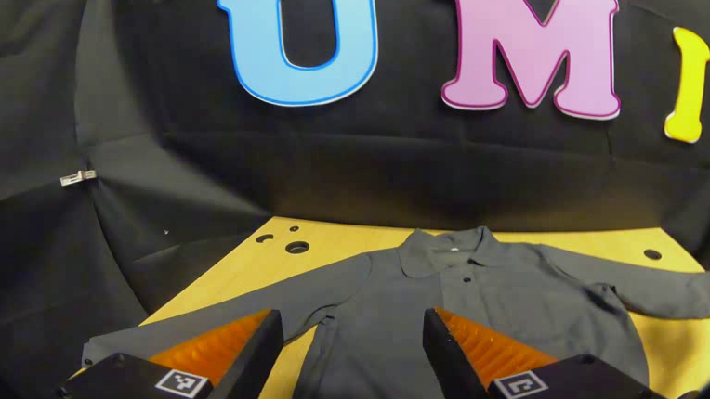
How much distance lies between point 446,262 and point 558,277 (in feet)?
0.746

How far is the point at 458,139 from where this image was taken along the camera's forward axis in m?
0.516

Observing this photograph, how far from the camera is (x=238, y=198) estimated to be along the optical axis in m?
0.748

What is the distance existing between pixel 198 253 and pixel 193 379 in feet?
2.674

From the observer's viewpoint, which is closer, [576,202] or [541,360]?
[541,360]

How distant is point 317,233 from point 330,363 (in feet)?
1.299

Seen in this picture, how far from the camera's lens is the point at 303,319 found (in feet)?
1.400

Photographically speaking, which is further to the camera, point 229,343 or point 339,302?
point 339,302

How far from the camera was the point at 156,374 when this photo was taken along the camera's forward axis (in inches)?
2.69

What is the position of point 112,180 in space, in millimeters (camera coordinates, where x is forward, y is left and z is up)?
(599, 647, 45)

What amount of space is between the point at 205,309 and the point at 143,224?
419 mm

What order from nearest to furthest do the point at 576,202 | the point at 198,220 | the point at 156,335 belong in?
the point at 156,335, the point at 576,202, the point at 198,220

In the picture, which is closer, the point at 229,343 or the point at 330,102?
the point at 229,343

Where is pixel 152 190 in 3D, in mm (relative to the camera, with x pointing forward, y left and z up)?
(673, 548, 19)

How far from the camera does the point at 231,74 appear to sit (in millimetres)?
537

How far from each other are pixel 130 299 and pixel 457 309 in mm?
844

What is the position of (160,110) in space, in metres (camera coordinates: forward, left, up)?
(0.624, 0.511, 0.255)

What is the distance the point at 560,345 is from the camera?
30.2 centimetres

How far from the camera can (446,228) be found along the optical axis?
642 millimetres

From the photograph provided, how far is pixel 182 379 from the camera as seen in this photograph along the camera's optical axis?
70 mm

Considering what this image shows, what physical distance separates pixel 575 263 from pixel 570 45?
46.8 cm

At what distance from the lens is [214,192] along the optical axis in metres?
0.743

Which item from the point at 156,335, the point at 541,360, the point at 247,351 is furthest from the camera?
the point at 156,335
